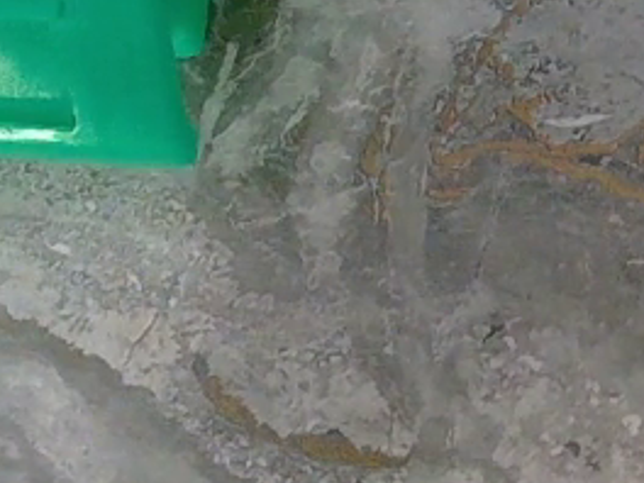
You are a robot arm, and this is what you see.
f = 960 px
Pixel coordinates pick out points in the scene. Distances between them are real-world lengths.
[request] how far between the point at (211, 289) and the point at (152, 235)
Use a full sentence.
[reply] The segment joining the point at (211, 289) and the point at (152, 235) has a length of 1.5 centimetres.
[request] Depth to the point at (142, 367), please. Use a full sentence.
[reply] The camera depth at the point at (142, 367) is 17.1 centimetres.
[request] The point at (579, 69) — depth? Use a full sentence.
[reply] The point at (579, 69) sits 16.0 centimetres from the camera.
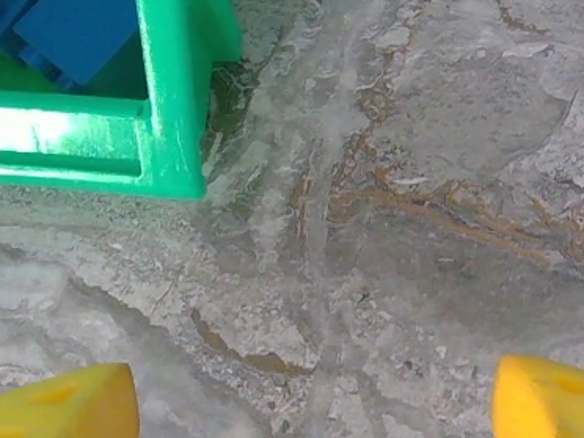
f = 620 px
[request] how far between the point at (25, 300) and the point at (415, 162)
Use a full sentence.
[reply] The segment joining the point at (25, 300) and the point at (415, 162) has a length of 12.9 centimetres.
[request] Depth to the point at (313, 40), please. Use a full sentence.
[reply] The camera depth at the point at (313, 40) is 20.3 centimetres.
[request] The point at (25, 300) — depth? Use a full sentence.
[reply] The point at (25, 300) sits 19.7 centimetres from the camera.
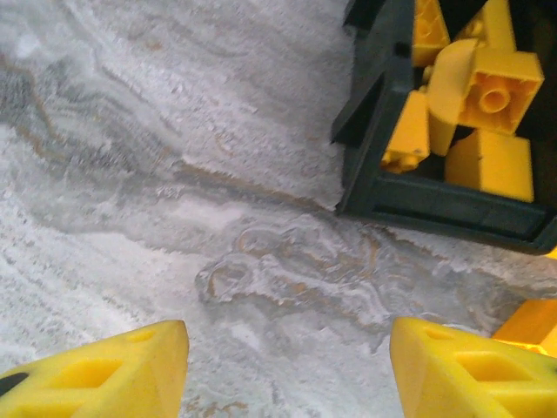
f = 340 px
[request] how far between the point at (300, 308) and the point at (438, 23)
Use a full sentence.
[reply] The segment joining the point at (300, 308) and the point at (438, 23) has a length of 19.8 centimetres.
[request] Depth to the point at (438, 23), please. Use a full sentence.
[reply] The camera depth at the point at (438, 23) is 21.7 centimetres.
[request] The point at (287, 71) — depth? Use a full sentence.
[reply] The point at (287, 71) sits 21.5 centimetres from the camera.
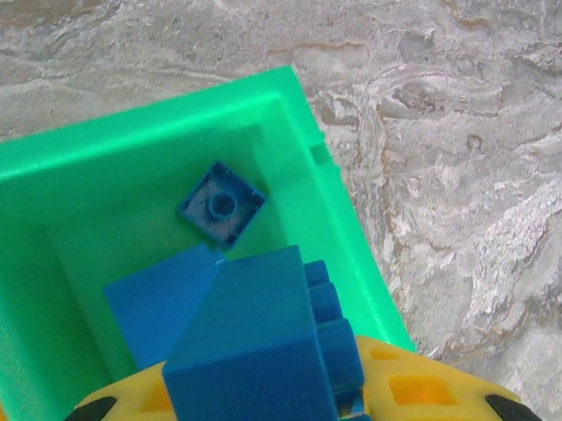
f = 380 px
[request] how far between the point at (274, 293) and the point at (393, 108)
Use a full sentence.
[reply] The segment joining the point at (274, 293) and the point at (393, 108) has a length of 20.7 centimetres.
[request] Depth to the point at (518, 29), please. Use a full sentence.
[reply] The camera depth at the point at (518, 29) is 28.7 centimetres.
[request] The point at (416, 27) — depth? Use a full sentence.
[reply] The point at (416, 27) sits 25.8 centimetres from the camera.
